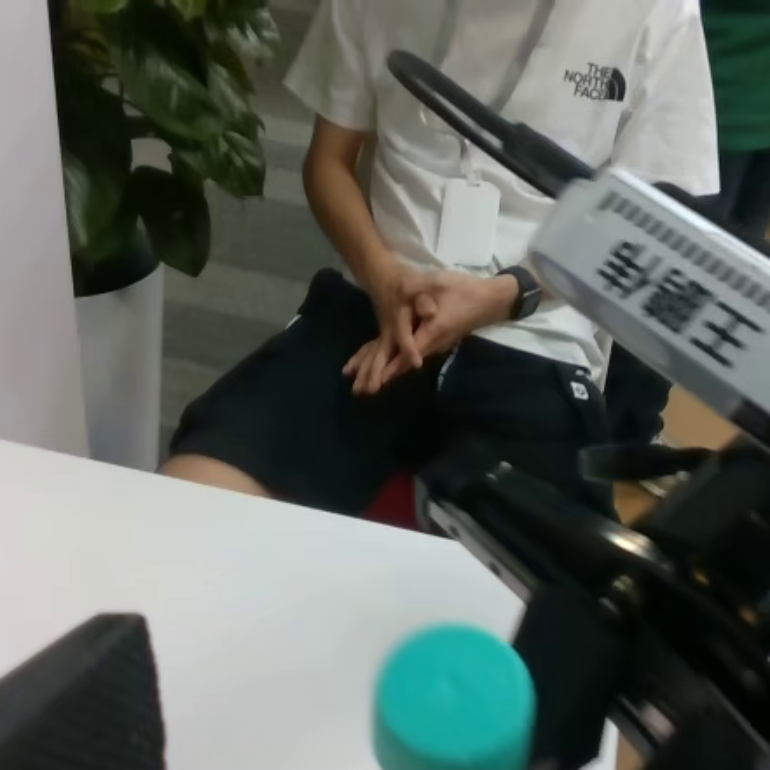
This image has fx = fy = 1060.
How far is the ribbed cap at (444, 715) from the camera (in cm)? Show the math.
Physical span ≈ 2.1 cm
Edge pixels: (376, 712), (533, 721)
Span in pixels = sqrt((533 - 376)^2 + (721 - 712)^2) = 157 px
Depth = focal length * physical span / span in pixels = 1060 * 2.1 / 157 = 14.2 cm
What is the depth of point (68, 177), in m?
1.010
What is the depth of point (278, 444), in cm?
95.5
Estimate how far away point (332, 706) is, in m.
0.538
